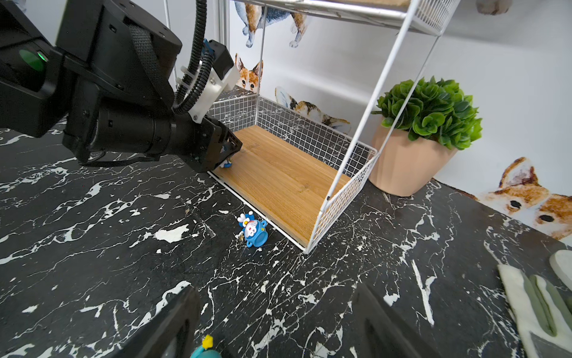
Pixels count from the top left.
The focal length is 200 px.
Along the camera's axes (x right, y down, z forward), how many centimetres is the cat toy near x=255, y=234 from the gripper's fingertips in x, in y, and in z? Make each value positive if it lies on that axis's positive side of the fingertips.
(-3.0, 1.3, 16.3)
